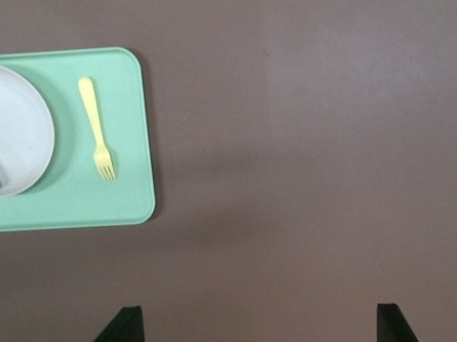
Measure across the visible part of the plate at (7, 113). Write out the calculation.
Real size ≈ 19.3 cm
Opposite edges: (5, 68), (5, 196)
Apparent size = 196 − 68 = 128 px
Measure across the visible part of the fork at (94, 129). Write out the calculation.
Real size ≈ 15.7 cm
Opposite edges: (82, 77), (107, 180)
Apparent size = √((107 − 82)² + (180 − 77)²) = 106 px
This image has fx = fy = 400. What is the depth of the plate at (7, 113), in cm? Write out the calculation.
Distance = focal length × real size / apparent size = 400 × 19.3 / 128 = 60.3 cm
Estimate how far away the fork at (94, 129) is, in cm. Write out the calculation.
Distance = focal length × real size / apparent size = 400 × 15.7 / 106 = 59.2 cm
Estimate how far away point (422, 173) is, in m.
0.602
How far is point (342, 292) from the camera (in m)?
0.634
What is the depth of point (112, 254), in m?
0.632
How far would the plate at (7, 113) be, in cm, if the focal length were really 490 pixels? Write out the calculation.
Distance = focal length × real size / apparent size = 490 × 19.3 / 128 = 73.9 cm
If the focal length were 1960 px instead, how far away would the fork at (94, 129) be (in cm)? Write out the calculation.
Distance = focal length × real size / apparent size = 1960 × 15.7 / 106 = 290.3 cm
